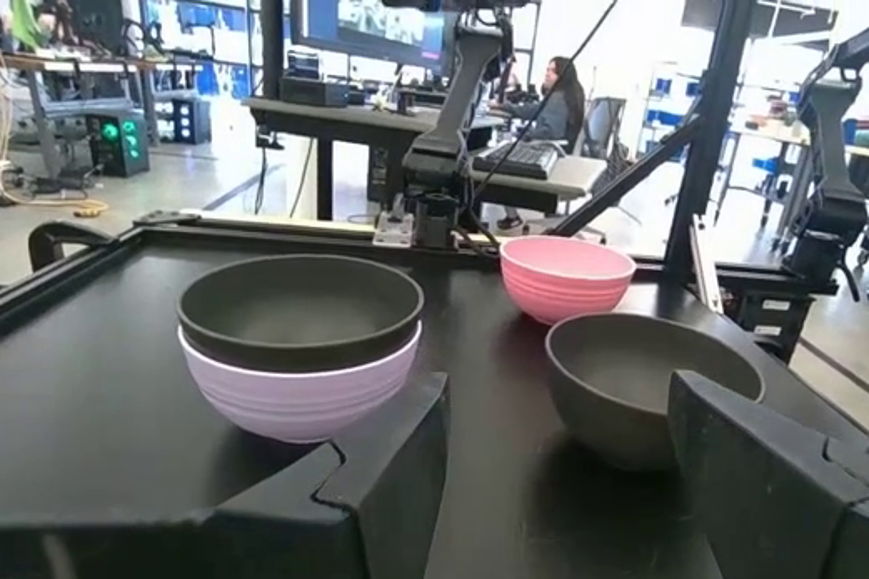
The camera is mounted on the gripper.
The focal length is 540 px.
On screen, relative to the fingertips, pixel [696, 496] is lower.
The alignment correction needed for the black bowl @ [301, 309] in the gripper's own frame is 174 mm to the left and 89 mm down.
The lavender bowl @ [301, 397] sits 241 mm from the gripper's fingertips.
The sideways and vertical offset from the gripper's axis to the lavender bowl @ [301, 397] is 132 mm to the left and 99 mm down.
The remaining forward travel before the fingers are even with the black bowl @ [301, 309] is 291 mm.
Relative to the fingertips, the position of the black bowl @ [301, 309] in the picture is higher.
